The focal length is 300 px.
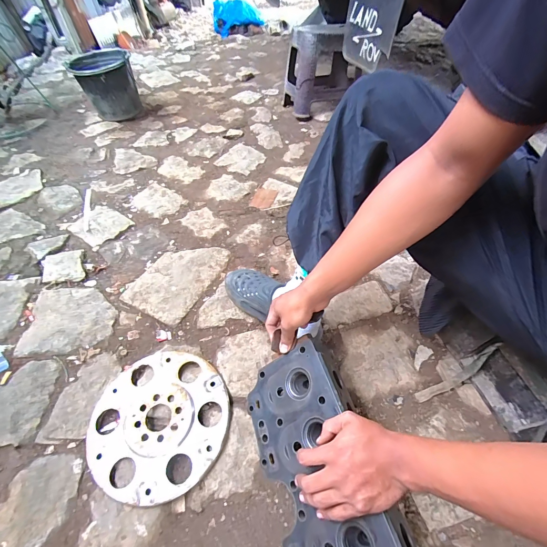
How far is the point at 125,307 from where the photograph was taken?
75.1cm

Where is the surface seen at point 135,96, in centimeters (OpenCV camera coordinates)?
(-60.7, -78.1, 132.1)

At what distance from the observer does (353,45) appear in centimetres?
109.9

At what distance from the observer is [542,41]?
0.22 metres

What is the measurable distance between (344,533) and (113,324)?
2.032ft

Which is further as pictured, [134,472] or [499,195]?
[134,472]

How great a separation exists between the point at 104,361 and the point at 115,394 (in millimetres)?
87

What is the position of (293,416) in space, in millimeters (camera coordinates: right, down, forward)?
(33, 235, 491)

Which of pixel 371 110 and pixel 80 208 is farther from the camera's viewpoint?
pixel 80 208

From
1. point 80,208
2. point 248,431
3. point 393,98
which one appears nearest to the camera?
point 393,98

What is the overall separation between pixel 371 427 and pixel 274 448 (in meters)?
0.18

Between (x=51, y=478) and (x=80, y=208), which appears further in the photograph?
(x=80, y=208)

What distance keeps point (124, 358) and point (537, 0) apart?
0.80 m

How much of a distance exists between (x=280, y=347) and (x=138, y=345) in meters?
0.37

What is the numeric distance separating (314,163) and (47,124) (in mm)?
1376

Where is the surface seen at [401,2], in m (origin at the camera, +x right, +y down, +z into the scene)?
(0.349, -0.739, 0.815)

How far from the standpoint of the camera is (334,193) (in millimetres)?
493

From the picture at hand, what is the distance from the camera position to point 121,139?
1255 millimetres

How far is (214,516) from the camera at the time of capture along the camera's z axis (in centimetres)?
51.1

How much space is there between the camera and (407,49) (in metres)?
1.97

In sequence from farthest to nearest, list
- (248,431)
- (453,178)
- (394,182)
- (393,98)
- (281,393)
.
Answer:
(248,431) → (281,393) → (393,98) → (394,182) → (453,178)

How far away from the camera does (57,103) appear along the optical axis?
1398mm

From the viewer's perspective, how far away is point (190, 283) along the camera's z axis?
78.9 centimetres
